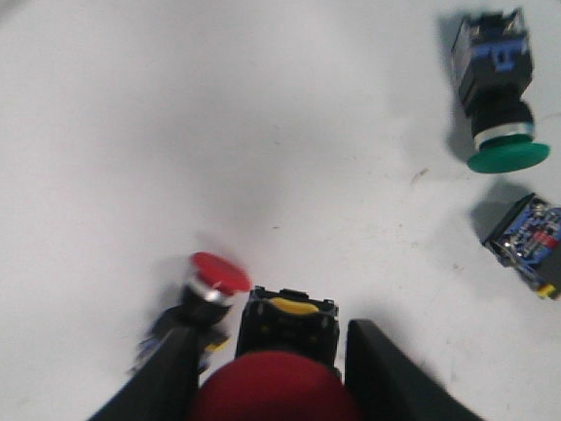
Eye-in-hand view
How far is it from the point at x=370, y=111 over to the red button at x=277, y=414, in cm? 22.8 cm
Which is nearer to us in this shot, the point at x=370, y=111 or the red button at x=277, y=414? the red button at x=277, y=414
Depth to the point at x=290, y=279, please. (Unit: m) 0.287 m
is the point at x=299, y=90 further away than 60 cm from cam nope
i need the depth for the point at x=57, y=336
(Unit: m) 0.297 m
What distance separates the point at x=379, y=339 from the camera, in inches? 3.6 in
